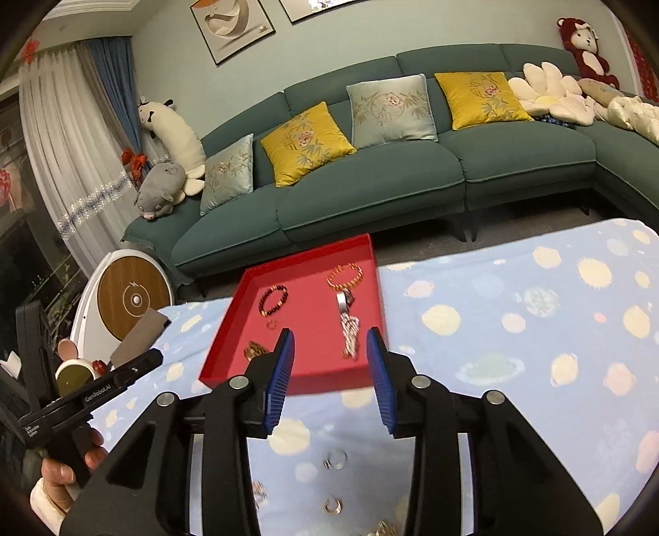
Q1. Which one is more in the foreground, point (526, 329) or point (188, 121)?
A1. point (526, 329)

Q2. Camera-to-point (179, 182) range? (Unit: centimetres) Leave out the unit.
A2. 126.8

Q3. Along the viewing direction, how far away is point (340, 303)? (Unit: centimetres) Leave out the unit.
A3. 34.7

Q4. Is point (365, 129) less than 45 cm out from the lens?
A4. nope

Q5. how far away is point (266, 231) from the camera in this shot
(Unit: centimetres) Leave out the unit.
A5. 97.6

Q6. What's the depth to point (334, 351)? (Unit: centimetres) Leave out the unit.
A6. 30.5

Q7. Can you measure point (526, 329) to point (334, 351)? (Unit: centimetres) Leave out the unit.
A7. 23.6

